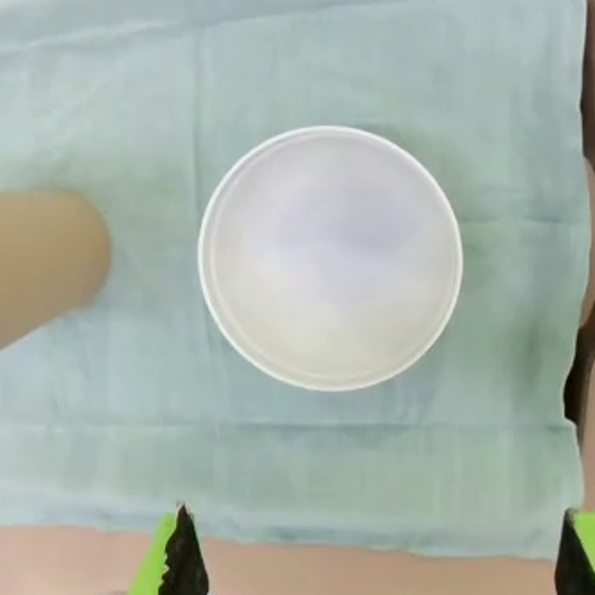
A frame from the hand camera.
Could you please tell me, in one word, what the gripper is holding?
Nothing
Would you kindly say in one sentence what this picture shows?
The picture shows a top-down view of a round white container on a light blue-green cloth, with parts of a gripper at the bottom edge.
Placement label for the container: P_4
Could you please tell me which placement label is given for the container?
P_4
Is the width of the white bowl at pixel (329, 259) above 0.2 m? Answer yes or no.
No.
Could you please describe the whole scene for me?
A round white container, seen from above, sits on a pale blue-green cloth with visible fold lines. A tan, rounded object reaches in from the left edge, and a pinkish-beige surface shows below the cloth. Bright green and black gripper parts appear along the bottom edge.
